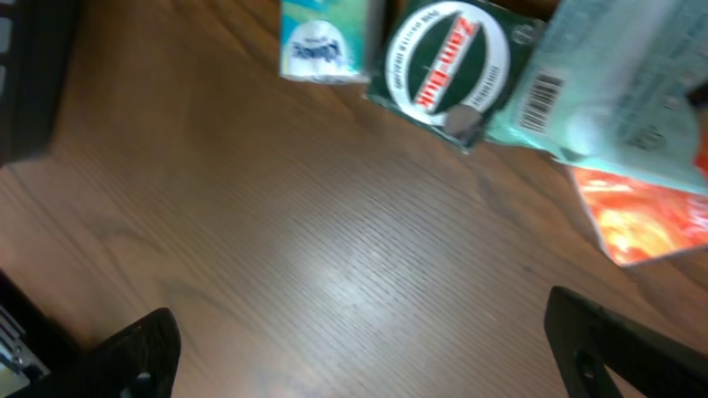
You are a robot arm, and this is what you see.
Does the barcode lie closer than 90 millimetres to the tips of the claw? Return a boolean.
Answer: False
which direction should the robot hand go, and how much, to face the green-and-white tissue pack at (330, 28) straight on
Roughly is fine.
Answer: 11 millimetres left / 74 millimetres up.
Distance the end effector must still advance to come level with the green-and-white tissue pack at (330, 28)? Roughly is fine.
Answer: Around 126 millimetres.
